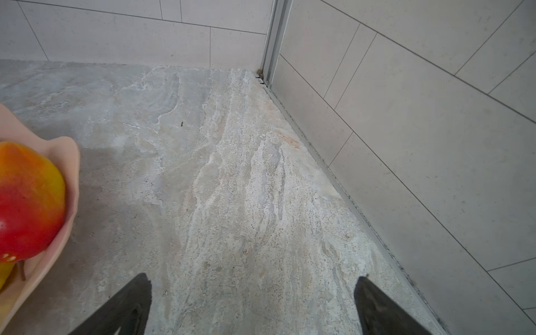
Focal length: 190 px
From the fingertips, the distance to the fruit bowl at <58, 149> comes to 20.5 cm.
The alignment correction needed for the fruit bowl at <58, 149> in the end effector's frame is 17.7 cm left and 3.2 cm up.
